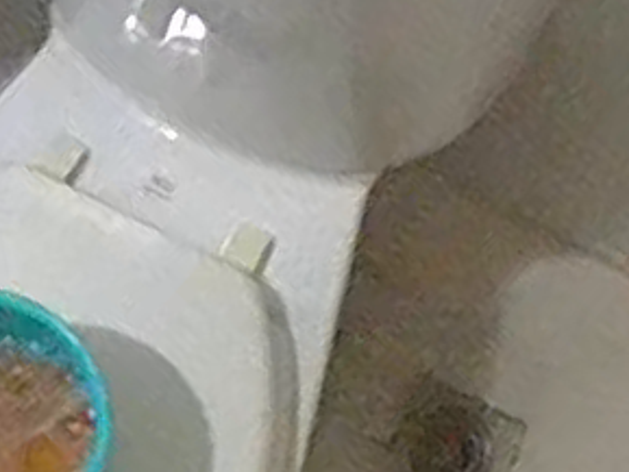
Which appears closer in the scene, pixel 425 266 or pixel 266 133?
pixel 266 133

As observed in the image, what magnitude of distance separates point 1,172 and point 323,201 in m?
0.212

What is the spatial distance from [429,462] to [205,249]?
399mm

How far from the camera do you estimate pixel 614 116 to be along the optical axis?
3.750 ft

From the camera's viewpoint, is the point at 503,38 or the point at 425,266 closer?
the point at 503,38

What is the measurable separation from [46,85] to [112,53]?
4.9cm

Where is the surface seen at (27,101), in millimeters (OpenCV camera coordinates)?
(-191, -90, 883)

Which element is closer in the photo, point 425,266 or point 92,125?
point 92,125

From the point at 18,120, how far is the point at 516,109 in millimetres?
453

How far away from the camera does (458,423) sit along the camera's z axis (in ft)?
3.876

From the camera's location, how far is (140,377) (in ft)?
2.512

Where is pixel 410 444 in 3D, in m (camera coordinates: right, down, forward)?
(0.084, 0.184, 1.184)

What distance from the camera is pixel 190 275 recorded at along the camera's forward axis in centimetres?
86.6

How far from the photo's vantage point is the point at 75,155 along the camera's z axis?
87.9 centimetres

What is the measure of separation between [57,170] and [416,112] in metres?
0.238

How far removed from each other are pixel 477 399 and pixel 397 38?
0.436 meters

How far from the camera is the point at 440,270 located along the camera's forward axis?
117.4 cm

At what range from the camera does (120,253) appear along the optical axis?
86.9 cm

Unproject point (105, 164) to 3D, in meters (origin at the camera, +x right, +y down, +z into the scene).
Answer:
(-0.138, -0.048, 0.881)

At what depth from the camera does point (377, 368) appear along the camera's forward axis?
1.184 m

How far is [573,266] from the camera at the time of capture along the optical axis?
1171 mm
